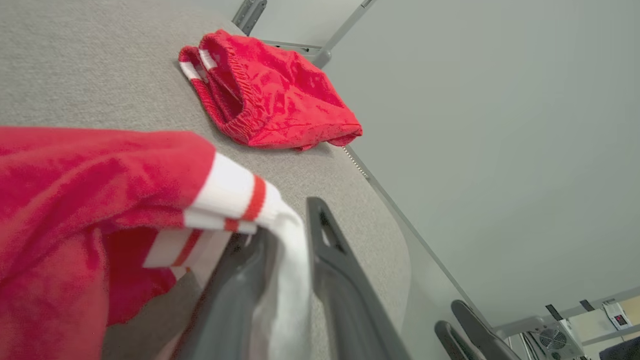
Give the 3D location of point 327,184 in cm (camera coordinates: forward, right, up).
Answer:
(36.6, 0.8, -0.6)

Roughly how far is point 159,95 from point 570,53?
973mm

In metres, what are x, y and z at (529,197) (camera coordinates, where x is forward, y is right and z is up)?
(0.949, 0.592, -0.050)

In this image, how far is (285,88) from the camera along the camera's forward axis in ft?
1.200

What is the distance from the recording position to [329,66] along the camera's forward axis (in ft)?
3.631

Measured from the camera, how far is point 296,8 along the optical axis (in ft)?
4.093

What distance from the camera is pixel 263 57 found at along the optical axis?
13.78 inches

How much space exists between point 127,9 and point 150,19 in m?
0.022

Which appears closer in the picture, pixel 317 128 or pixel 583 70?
pixel 317 128

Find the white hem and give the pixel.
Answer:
(282, 298)

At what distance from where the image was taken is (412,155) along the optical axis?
1.065m

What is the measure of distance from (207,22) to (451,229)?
959mm

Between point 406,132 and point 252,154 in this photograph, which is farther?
point 406,132

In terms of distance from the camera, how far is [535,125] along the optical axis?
35.06 inches

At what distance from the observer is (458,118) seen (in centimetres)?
97.1

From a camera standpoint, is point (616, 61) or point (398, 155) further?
point (398, 155)

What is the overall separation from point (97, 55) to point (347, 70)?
37.50 inches

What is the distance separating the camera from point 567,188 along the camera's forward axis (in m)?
0.901
